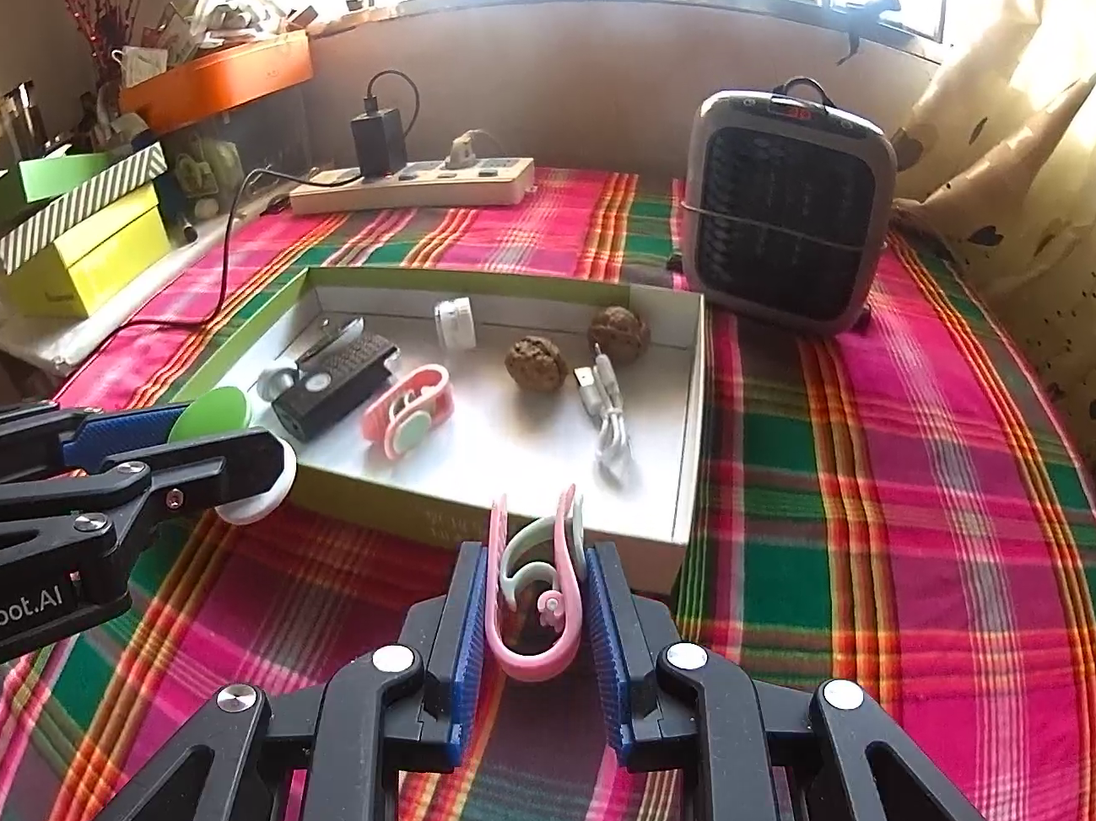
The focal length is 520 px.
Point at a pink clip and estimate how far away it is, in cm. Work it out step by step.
Location: (420, 400)
Edge pixels: (373, 442), (449, 377)
Apparent span = √((449 − 373)² + (442 − 377)²) = 100 px
Real span ≈ 4.6 cm
Distance = focal length × real span ÷ apparent span = 520 × 4.6 ÷ 100 = 23.9 cm
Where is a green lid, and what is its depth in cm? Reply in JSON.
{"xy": [224, 408], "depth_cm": 13.3}
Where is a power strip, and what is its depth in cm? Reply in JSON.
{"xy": [504, 179], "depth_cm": 41.6}
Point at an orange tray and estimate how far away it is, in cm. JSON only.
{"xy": [233, 77], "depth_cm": 41.8}
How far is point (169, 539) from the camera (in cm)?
19.7
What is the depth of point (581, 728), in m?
0.142
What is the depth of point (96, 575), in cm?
6.4
